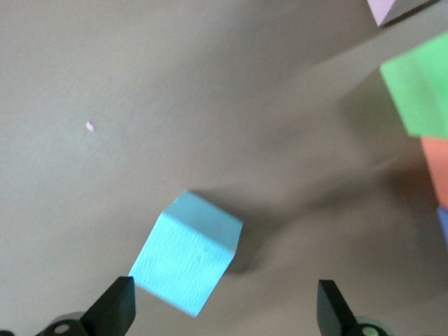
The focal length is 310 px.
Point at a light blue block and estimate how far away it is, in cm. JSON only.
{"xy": [189, 249], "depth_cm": 21.5}
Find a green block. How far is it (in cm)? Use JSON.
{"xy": [444, 83], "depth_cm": 17.9}
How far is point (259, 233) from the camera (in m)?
0.273
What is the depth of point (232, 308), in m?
0.291
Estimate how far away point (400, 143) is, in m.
0.248
